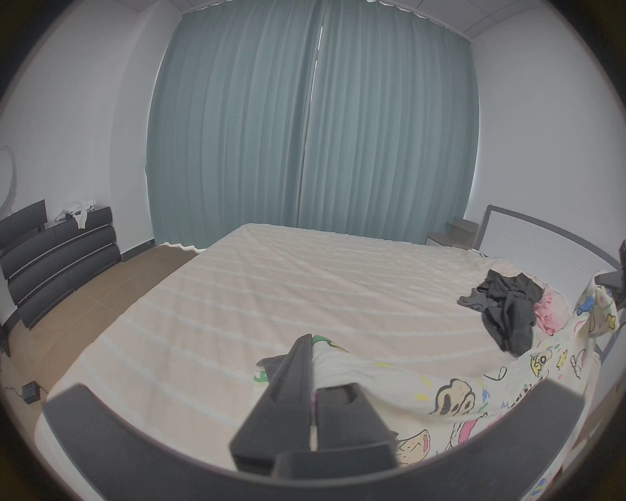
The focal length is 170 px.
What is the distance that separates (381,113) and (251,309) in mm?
1586

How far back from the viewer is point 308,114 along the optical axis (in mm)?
1090

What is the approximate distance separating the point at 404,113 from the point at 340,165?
74.0cm

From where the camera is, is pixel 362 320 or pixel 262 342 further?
pixel 362 320

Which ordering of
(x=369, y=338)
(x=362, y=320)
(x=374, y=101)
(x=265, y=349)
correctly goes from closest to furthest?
(x=265, y=349) < (x=369, y=338) < (x=362, y=320) < (x=374, y=101)

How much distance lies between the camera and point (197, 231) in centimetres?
149.5

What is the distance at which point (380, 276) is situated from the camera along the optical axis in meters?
0.636

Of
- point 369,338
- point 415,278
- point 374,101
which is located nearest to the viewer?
point 369,338

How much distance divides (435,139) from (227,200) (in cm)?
193.7

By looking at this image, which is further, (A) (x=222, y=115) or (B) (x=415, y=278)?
(A) (x=222, y=115)

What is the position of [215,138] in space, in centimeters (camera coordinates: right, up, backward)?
(-83.2, 95.1, -115.6)

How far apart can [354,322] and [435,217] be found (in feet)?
5.333

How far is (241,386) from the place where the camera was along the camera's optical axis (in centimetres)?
21.5

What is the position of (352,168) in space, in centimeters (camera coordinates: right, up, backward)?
(31.8, 65.2, -124.8)

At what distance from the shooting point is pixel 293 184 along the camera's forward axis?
1.297 metres

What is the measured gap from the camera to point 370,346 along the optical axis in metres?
0.324

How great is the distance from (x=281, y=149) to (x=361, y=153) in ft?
2.077

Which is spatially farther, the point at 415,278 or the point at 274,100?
the point at 274,100

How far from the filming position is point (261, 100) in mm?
1040

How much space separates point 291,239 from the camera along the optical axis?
0.904 m

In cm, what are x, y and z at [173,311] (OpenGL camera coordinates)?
(-34.6, -15.3, -33.3)

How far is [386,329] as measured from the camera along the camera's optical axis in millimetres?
371

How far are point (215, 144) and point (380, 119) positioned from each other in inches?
54.60
